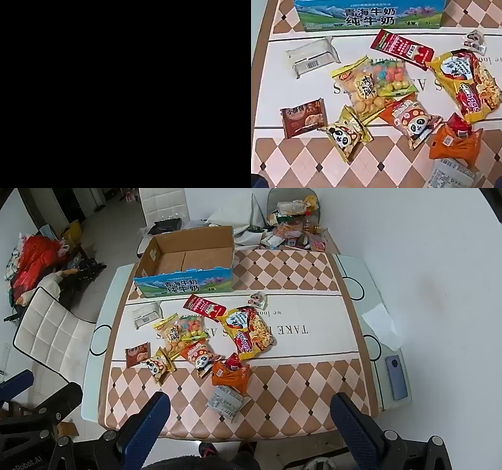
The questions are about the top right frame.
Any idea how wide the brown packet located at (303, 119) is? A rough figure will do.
58 millimeters.
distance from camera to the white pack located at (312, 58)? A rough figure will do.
596 millimeters.
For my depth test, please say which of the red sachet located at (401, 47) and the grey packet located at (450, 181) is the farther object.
The red sachet.
